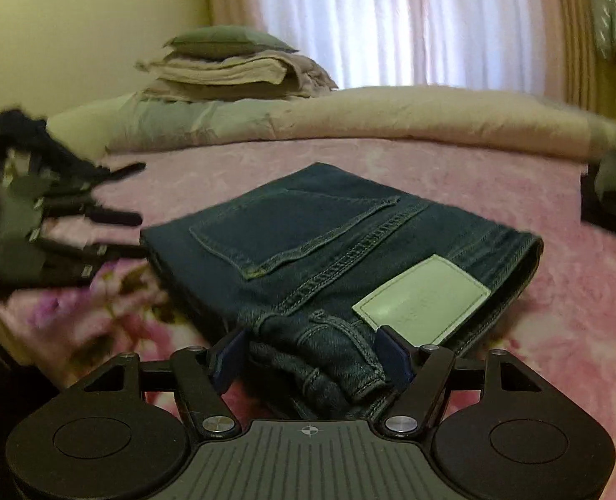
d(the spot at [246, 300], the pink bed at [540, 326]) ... 21.9 centimeters
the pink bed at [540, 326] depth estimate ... 18.4 centimeters
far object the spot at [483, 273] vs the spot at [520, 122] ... the spot at [520, 122]
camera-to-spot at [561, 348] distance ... 16.0 centimeters
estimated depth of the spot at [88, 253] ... 22.1 centimeters
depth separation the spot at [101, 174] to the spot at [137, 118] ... 14.4 centimeters
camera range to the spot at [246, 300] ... 19.1 centimeters
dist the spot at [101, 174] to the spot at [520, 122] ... 106.9 centimeters
